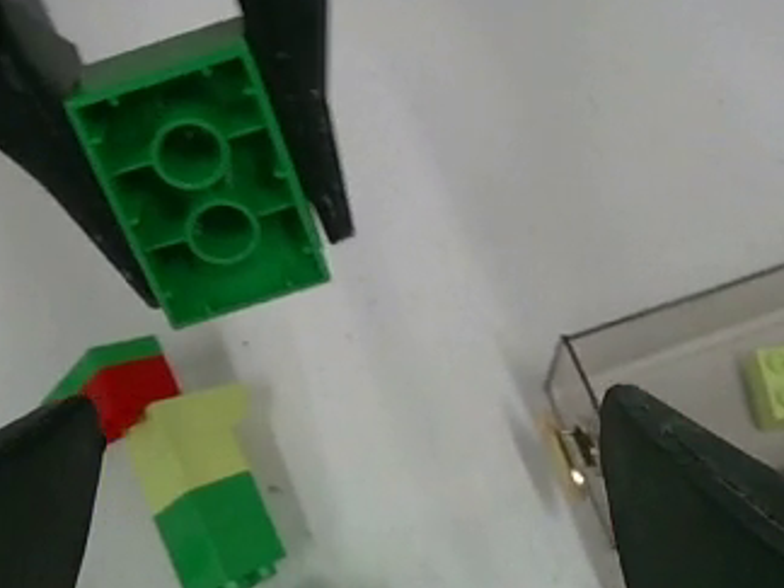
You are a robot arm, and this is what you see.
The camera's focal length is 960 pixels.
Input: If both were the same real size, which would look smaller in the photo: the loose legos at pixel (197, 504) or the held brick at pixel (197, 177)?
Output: the loose legos
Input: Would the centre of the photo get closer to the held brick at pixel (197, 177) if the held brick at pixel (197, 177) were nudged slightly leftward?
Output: no
